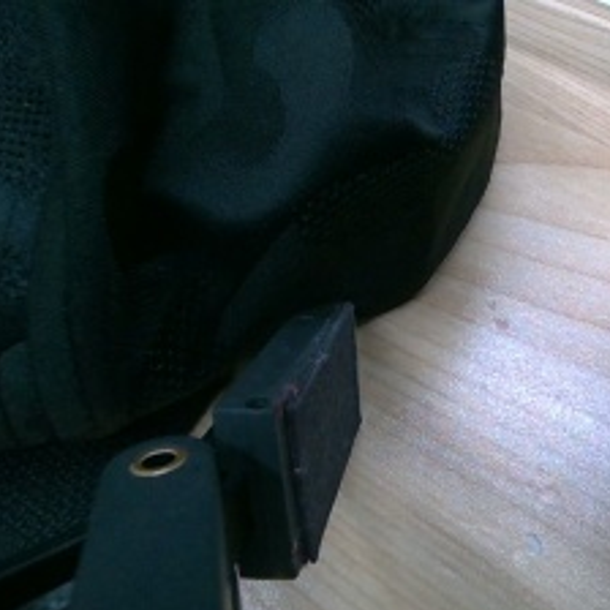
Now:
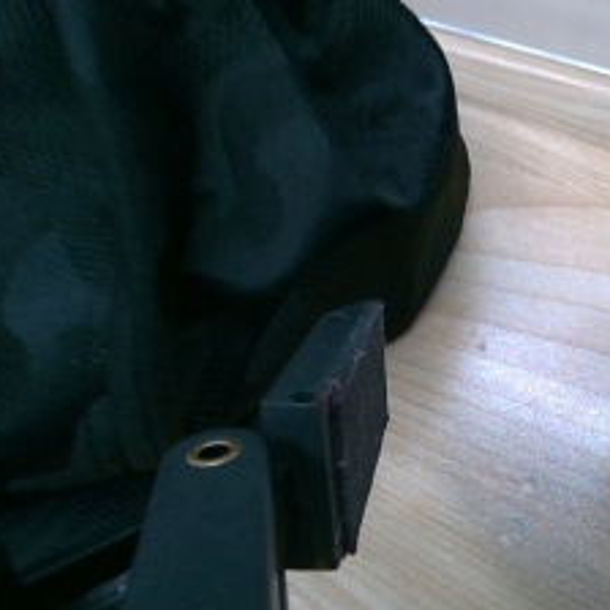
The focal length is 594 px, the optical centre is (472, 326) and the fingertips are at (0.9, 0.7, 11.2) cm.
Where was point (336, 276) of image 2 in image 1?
[344, 219]
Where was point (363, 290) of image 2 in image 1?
[375, 237]
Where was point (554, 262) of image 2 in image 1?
[592, 233]
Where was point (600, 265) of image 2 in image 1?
out of view
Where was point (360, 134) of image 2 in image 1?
[386, 46]
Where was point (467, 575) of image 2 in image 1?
[470, 599]
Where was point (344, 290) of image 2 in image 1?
[352, 234]
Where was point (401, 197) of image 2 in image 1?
[435, 126]
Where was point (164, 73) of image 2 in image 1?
out of view
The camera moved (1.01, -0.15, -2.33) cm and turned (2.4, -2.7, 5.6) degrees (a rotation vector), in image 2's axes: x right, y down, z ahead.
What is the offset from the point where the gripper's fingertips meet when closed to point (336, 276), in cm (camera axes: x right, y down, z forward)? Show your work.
In image 1: (344, 219)
Lens distortion: small
With the camera's turn undone = (344, 219) rotated by (-2.4, 2.7, -5.6) degrees = (365, 257)
Parallax in x = 365 - 336 = 29 px
Pixels from centre = 365 - 472 = -107 px
Depth = (focal length * move right - pixels from centre * move ahead) / parallax = (594 * 1.01 - (-107) * (-2.33)) / 29 = (599.94 - 249.31) / 29 = 350.63 / 29 = 12.1 cm
Right of the camera = (x - centre x) * depth / focal length = (336 - 472) * 12.1 / 594 = -2.8 cm
Down from the camera = (y - centre y) * depth / focal length = (276 - 326) * 12.1 / 594 = -1.0 cm
Offset = (right, down, depth) - fingertips = (-2.8, -1.0, 12.1) - (0.9, 0.7, 11.2) = (-3.7, -1.7, 0.9) cm
Would the fingertips close on that exact spot? maybe
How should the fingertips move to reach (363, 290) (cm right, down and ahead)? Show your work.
In image 1: (375, 237)
Lens distortion: small
With the camera's turn undone = (375, 237) rotated by (-2.4, 2.7, -5.6) degrees = (397, 271)
Parallax in x = 397 - 363 = 34 px
Pixels from centre = 397 - 472 = -75 px
Depth = (focal length * move right - pixels from centre * move ahead) / parallax = (594 * 1.01 - (-75) * (-2.33)) / 34 = (599.94 - 174.75) / 34 = 425.19 / 34 = 12.5 cm
Right of the camera = (x - centre x) * depth / focal length = (363 - 472) * 12.5 / 594 = -2.3 cm
Down from the camera = (y - centre y) * depth / focal length = (290 - 326) * 12.5 / 594 = -0.8 cm
Offset = (right, down, depth) - fingertips = (-2.3, -0.8, 12.5) - (0.9, 0.7, 11.2) = (-3.2, -1.5, 1.3) cm
Would the fingertips close on that exact spot? no
